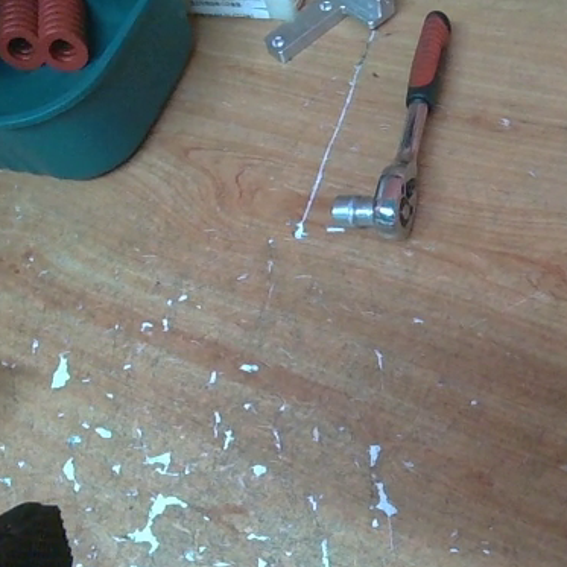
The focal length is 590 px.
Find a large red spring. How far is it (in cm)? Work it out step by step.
Pixel: (61, 5)
Edges: (40, 29), (85, 26)
Span in the image = √((85 - 40)² + (29 - 26)²) = 45 px
Real span ≈ 2.8 cm
Depth = focal length · real span / span in the image = 590 · 2.8 / 45 = 36.7 cm
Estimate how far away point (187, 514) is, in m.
0.26
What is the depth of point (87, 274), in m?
0.32
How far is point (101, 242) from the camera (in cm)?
33.2
